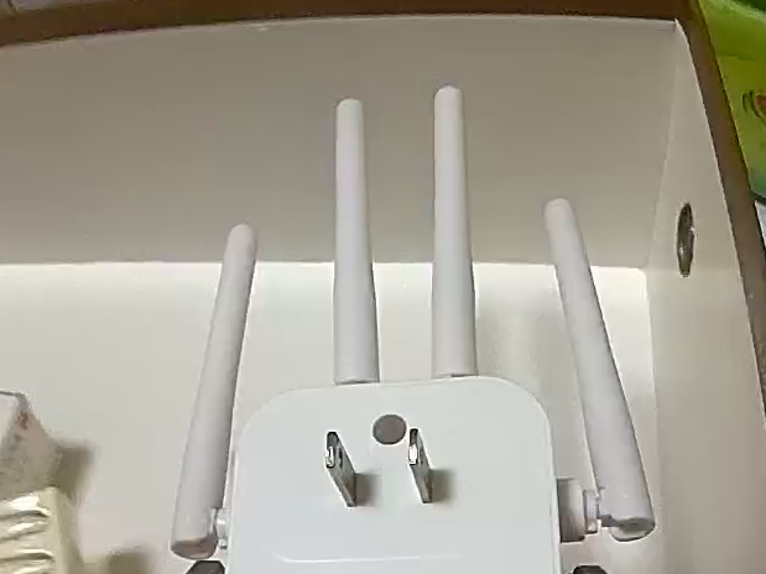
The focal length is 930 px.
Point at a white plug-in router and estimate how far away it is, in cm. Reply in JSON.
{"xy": [384, 531], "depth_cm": 13.6}
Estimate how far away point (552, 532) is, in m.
0.13
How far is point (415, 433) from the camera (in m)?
0.14
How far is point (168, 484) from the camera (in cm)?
28.3
